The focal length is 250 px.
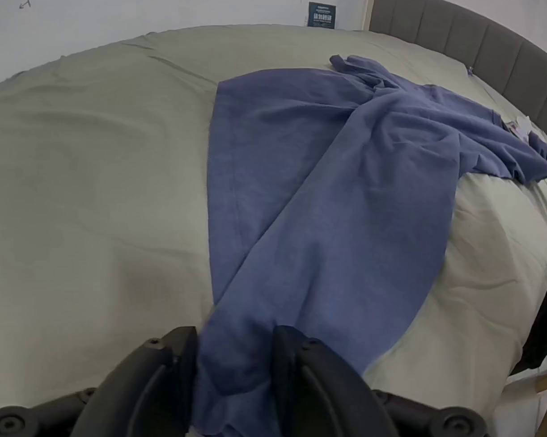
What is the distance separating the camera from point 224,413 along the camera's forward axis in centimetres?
9.7

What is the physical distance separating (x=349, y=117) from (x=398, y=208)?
4.55 inches

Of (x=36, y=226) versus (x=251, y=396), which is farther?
(x=36, y=226)

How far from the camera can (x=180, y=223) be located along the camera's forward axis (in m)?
0.151

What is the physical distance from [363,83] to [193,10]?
33.60 inches

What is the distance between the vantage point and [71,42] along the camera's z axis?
572mm

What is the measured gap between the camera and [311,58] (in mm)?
450

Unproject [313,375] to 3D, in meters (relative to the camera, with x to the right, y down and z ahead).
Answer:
(0.016, 0.054, 0.077)

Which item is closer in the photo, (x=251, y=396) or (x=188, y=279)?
(x=251, y=396)

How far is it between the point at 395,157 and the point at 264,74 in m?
0.192

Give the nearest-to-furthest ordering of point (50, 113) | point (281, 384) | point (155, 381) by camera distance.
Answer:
point (155, 381) < point (281, 384) < point (50, 113)

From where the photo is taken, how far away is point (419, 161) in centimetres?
21.1

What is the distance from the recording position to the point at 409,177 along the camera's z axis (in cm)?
19.6

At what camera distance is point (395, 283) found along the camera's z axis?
0.164 metres

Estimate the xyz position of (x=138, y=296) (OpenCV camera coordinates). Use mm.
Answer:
(-70, 42, 117)

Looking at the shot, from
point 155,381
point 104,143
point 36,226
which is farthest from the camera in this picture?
point 104,143

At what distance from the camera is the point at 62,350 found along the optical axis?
0.287 ft

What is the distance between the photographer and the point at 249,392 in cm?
10.5

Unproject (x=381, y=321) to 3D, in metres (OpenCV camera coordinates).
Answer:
(0.070, 0.064, 0.145)

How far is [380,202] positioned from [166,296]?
6.20 inches

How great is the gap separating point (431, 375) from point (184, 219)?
0.176 m

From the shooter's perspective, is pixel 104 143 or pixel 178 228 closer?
pixel 178 228

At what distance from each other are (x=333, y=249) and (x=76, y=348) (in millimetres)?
167
